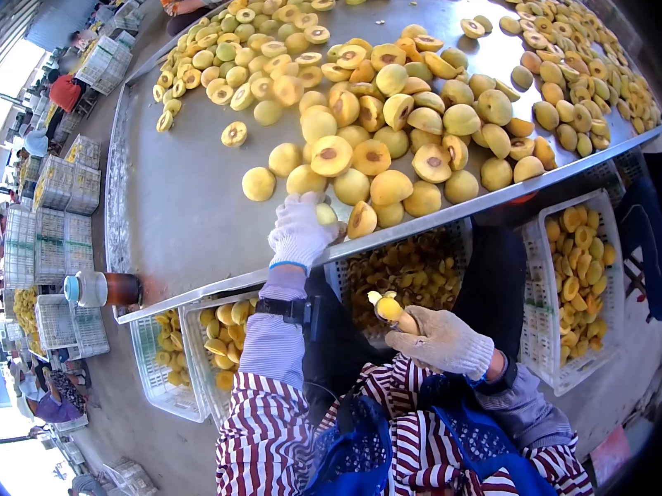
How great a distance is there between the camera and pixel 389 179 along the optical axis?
0.394 metres

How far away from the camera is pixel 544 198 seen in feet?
2.004

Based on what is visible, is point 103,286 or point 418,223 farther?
point 103,286

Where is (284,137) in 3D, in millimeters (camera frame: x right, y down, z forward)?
(-104, -256, 541)

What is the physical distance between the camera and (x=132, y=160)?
0.680m

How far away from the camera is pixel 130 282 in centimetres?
57.2

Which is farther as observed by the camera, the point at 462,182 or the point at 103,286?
the point at 103,286

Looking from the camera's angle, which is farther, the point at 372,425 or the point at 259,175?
the point at 259,175

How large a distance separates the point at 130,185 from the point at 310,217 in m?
0.737

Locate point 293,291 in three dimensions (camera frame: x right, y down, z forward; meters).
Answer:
(-0.047, 0.055, 0.322)

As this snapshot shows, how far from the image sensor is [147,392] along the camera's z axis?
2.396 feet

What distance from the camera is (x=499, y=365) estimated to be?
22.5 cm

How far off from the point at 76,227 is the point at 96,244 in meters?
0.220

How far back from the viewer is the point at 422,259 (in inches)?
26.21

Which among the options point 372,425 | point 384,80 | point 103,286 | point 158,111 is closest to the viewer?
point 372,425

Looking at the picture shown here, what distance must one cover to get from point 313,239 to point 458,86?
1.245 feet

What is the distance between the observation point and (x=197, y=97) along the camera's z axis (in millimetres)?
599

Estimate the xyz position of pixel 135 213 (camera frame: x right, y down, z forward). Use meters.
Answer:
(-0.614, -0.107, 0.626)

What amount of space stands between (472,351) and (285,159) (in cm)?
43.9

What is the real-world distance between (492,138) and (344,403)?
508mm

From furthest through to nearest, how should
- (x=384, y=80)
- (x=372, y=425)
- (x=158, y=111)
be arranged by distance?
(x=158, y=111) → (x=384, y=80) → (x=372, y=425)

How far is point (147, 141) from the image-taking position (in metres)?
0.654

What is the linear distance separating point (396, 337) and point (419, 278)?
16.58 inches
